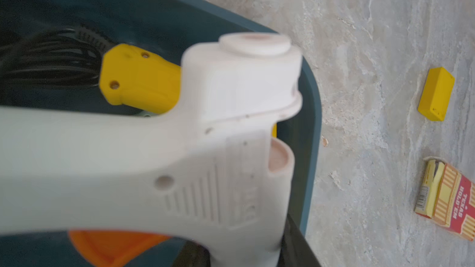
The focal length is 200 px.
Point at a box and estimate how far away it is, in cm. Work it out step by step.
Position in the image: (450, 198)
Edges: (437, 224), (463, 175)
Size in pixels = sqrt((463 - 437)**2 + (224 - 175)**2) = 55 px
Physical size ~ 7.1 cm
Distance from the camera = focal length * physical size / size in pixels = 200 * 7.1 / 55 = 25.8 cm
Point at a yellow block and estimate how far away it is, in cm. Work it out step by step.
Position in the image: (434, 102)
Edges: (429, 119), (444, 68)
Size in pixels = sqrt((444 - 429)**2 + (119 - 68)**2) = 53 px
Physical size ~ 6.5 cm
Distance from the camera = focal length * physical size / size in pixels = 200 * 6.5 / 53 = 24.5 cm
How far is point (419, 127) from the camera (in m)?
0.251
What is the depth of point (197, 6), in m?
0.110
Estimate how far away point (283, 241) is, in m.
0.075
